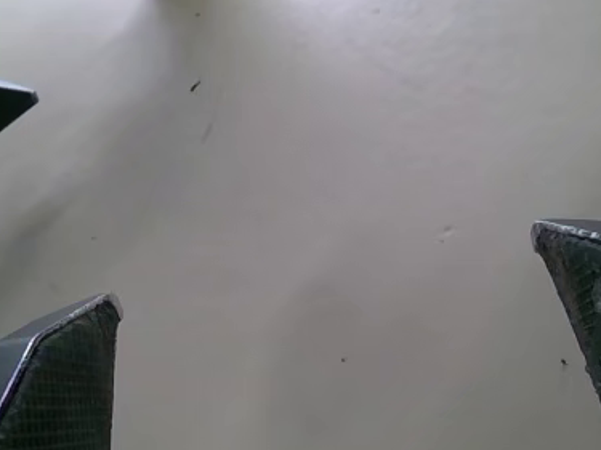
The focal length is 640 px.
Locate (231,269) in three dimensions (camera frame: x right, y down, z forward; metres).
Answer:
(-0.021, 0.014, 0.195)

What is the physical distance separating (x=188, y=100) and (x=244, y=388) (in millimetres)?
144

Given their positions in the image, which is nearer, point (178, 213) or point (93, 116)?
point (178, 213)

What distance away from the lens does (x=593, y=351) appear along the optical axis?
0.087 meters

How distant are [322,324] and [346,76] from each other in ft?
0.320

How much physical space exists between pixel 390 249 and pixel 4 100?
216mm

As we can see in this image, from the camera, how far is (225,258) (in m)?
0.200

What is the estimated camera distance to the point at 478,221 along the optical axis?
165 mm

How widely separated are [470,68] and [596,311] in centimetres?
13.0

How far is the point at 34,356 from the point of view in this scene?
73 millimetres

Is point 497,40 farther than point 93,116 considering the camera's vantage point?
No

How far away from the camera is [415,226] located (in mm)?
173

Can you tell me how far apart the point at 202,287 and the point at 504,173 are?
3.72 inches

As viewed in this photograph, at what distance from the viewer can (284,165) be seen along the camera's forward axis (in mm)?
213

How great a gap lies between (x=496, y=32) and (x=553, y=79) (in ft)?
0.101

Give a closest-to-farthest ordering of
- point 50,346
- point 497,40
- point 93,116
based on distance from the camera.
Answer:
1. point 50,346
2. point 497,40
3. point 93,116

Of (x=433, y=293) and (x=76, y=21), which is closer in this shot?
(x=433, y=293)

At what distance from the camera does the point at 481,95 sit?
190 mm

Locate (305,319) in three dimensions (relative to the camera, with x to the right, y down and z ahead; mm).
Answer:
(1, 26, 172)

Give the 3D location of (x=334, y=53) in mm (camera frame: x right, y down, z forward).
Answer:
(12, -63, 238)

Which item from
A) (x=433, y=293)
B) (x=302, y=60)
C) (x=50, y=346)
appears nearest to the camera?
(x=50, y=346)

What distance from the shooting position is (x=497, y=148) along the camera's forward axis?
0.176 meters

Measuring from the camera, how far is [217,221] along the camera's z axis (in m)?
0.213
